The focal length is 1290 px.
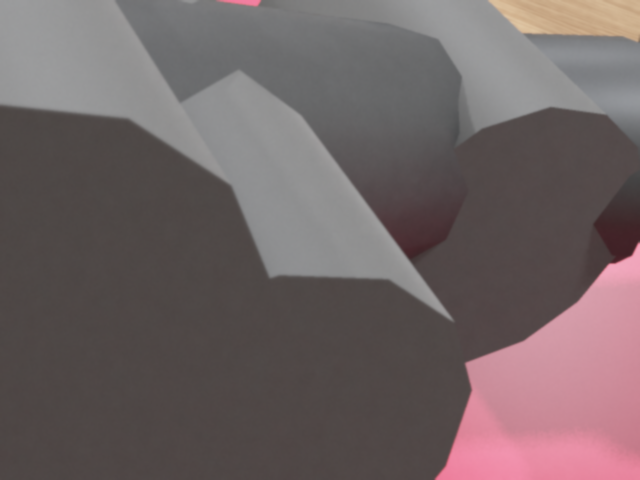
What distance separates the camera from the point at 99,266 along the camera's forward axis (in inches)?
7.86

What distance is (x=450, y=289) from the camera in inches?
16.16

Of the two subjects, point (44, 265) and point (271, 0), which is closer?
point (44, 265)

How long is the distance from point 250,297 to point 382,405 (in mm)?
49

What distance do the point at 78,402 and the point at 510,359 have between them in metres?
0.343

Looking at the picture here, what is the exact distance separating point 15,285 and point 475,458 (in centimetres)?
33.2

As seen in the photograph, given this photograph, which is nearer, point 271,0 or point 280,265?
point 280,265

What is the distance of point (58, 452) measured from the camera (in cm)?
22.2

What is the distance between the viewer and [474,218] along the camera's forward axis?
394 millimetres

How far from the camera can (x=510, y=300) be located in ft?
1.403

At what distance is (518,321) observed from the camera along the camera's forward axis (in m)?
0.437

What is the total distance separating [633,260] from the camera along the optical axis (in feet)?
1.900

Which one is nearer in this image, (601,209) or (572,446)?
(601,209)

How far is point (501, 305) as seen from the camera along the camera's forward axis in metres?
0.427

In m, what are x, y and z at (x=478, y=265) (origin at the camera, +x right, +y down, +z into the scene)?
(0.050, 0.008, 0.409)

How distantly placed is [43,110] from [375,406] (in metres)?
0.103

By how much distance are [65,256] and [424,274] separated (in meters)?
0.217

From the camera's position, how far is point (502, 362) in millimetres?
536

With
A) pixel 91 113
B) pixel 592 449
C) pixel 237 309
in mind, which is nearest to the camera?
pixel 91 113

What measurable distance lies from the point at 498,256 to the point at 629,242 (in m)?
0.051

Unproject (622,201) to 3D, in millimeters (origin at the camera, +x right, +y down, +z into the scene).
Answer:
(98, -12, 418)

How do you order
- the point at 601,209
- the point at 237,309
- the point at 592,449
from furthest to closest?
the point at 592,449 → the point at 601,209 → the point at 237,309

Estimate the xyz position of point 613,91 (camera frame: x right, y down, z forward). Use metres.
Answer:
(0.095, -0.048, 0.416)
